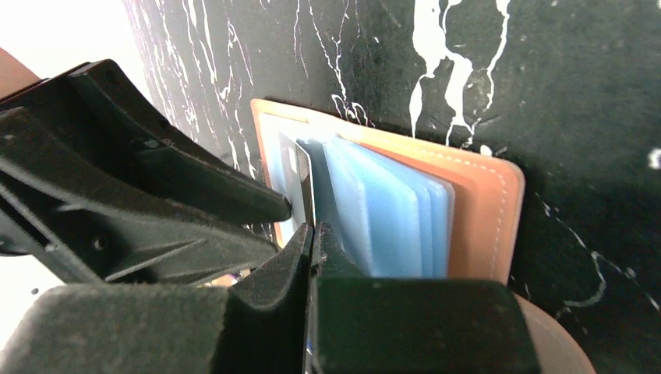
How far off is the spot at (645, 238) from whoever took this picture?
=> Around 0.068 meters.
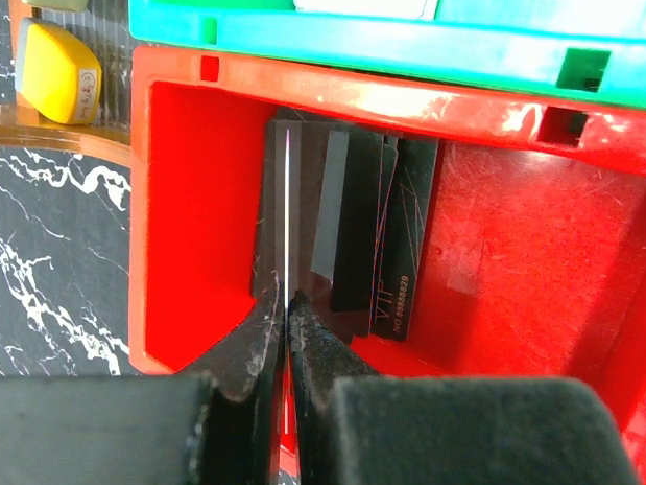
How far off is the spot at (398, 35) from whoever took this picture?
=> Around 0.094 meters.
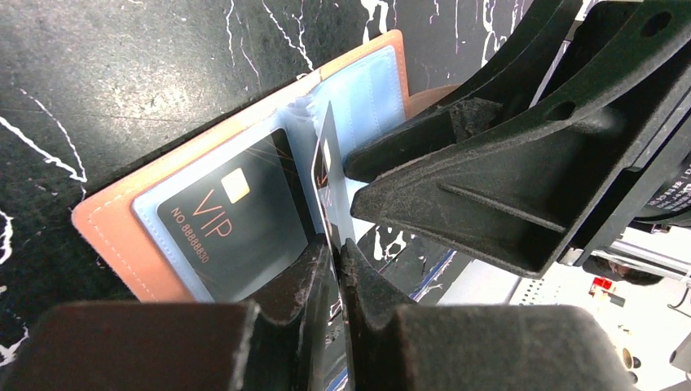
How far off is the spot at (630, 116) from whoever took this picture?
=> Around 0.113 meters.
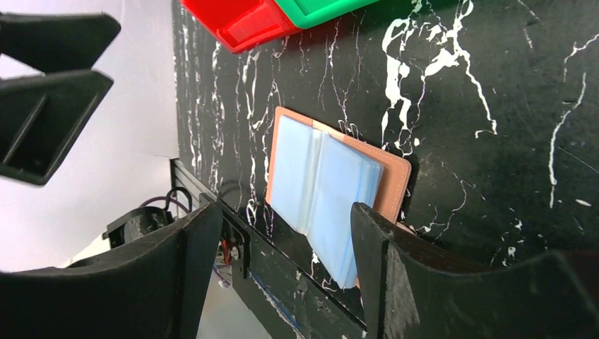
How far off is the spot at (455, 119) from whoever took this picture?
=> Around 0.159 meters.
